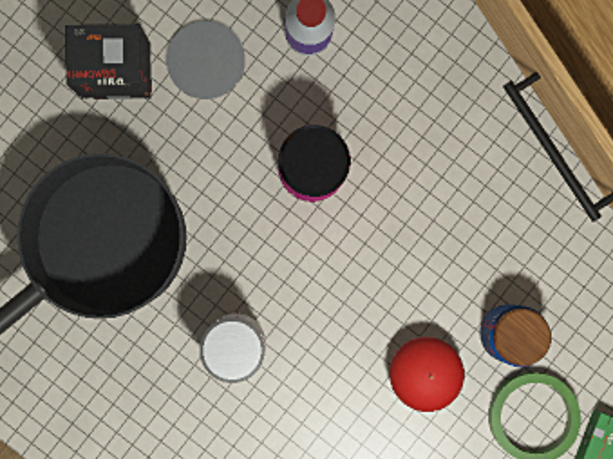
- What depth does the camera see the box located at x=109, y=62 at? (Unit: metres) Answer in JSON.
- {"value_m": 1.36}
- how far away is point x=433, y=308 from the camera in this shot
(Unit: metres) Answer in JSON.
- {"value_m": 1.48}
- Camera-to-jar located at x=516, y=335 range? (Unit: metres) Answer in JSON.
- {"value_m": 1.39}
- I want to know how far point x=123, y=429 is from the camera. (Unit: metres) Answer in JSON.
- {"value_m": 1.47}
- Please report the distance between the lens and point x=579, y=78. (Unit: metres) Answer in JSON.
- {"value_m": 1.36}
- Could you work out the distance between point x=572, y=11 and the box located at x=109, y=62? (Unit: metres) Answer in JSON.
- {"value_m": 0.47}
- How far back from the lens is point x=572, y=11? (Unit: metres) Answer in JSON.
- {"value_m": 1.36}
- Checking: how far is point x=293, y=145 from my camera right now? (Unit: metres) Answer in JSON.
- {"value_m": 1.37}
